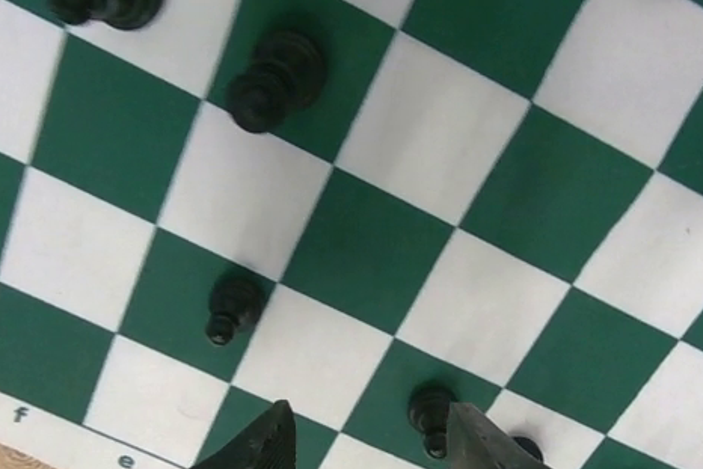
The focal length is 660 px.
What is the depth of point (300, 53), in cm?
15.2
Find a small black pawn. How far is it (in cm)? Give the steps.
Location: (239, 294)
Edges: (209, 305), (259, 318)
Span in the image = sqrt((259 - 209)**2 + (318 - 305)**2) = 52 px
True span ~ 1.4 cm
Depth = focal length * true span / span in the image = 660 * 1.4 / 52 = 17.8 cm
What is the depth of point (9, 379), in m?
0.203
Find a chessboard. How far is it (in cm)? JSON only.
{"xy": [620, 204], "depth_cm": 17.3}
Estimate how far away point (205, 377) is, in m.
0.200
